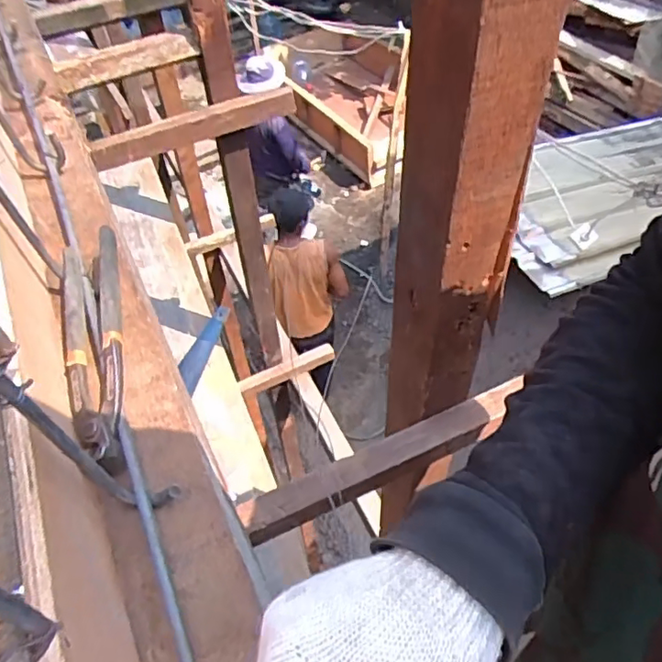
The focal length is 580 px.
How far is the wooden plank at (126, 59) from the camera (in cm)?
90.4
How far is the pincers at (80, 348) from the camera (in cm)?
46.4
